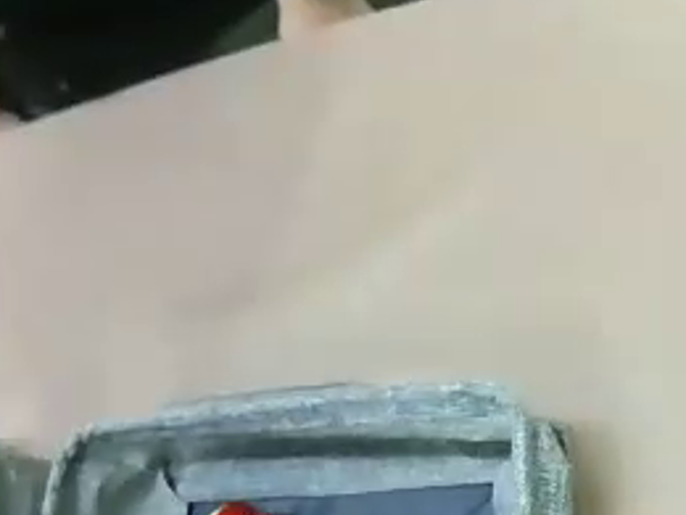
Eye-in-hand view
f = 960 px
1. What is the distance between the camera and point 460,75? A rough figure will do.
61 centimeters.
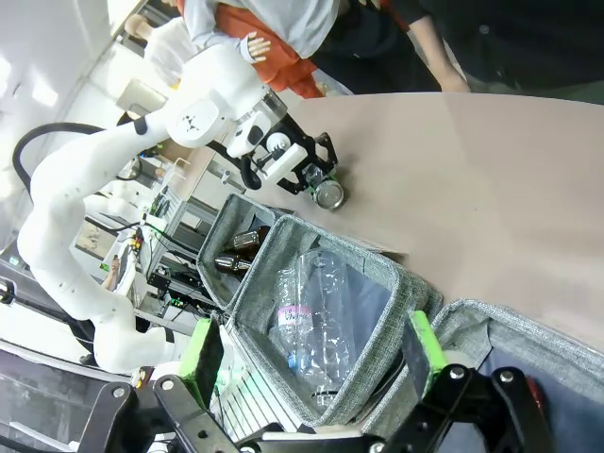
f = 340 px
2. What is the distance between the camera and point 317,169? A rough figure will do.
62 centimeters.
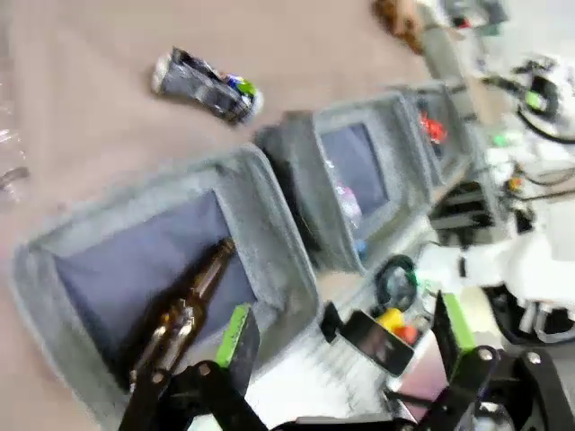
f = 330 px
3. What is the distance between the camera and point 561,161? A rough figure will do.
127 centimeters.
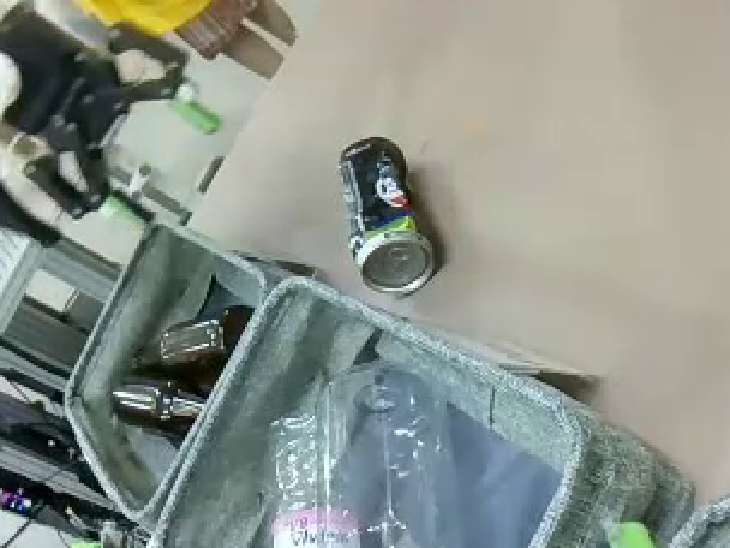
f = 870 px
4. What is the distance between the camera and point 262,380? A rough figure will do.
58 centimeters.
